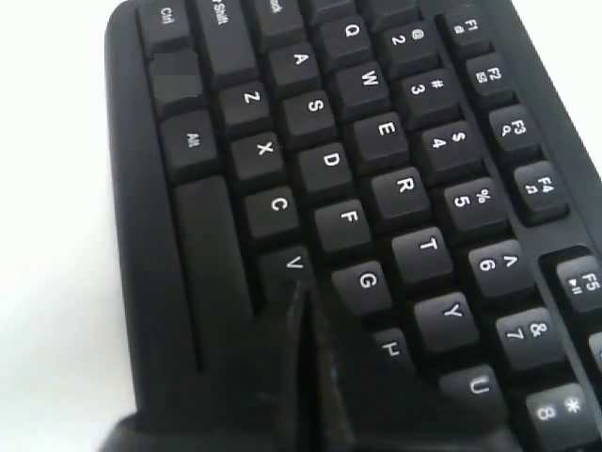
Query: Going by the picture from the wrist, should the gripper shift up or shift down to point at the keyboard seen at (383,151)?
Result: To point right at the keyboard seen at (383,151), the image-frame shift for the gripper is up.
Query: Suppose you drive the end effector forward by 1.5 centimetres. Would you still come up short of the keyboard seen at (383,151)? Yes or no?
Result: yes
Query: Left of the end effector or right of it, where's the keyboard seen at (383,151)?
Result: In the photo, the keyboard seen at (383,151) is found to the right of the gripper.
